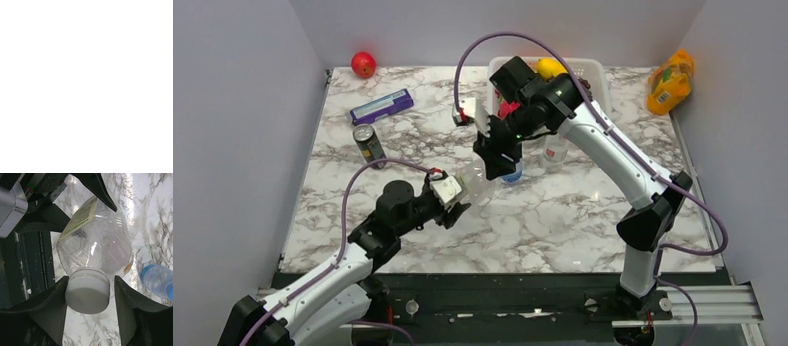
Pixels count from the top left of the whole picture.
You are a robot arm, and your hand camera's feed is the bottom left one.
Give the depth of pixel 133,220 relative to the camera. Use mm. Its depth is about 355 millimetres.
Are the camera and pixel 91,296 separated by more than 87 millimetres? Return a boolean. true
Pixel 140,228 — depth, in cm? 35.5 centimetres, roughly.
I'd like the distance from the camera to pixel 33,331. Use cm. Roughly 6.4 centimetres.
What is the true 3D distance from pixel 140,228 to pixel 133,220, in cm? 2.8 centimetres
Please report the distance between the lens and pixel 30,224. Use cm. It's roughly 17.0 centimetres from the lens.
